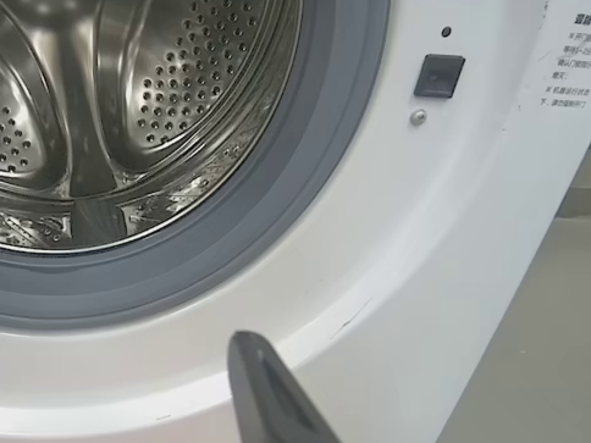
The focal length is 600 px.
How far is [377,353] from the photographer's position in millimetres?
408

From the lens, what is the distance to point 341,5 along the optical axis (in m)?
0.30

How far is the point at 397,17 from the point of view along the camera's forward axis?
0.32 metres

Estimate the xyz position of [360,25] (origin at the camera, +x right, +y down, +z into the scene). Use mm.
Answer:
(29, -92, 310)

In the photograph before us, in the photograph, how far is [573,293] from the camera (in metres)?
1.11

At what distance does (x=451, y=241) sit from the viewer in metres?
0.38

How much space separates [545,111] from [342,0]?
12.2cm

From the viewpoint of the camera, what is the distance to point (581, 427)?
827mm

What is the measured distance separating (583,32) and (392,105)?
0.09 metres

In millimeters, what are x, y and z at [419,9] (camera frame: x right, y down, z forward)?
(56, -100, 318)

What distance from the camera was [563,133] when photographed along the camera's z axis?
0.36 m

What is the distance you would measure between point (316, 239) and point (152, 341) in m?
0.12

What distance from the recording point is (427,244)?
0.38 meters

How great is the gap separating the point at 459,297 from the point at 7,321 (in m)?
0.27

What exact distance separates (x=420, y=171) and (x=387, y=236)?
0.135 feet

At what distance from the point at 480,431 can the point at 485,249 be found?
462 millimetres

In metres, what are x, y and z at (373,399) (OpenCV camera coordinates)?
(0.051, 0.121, 0.431)

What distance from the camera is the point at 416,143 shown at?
0.36 metres
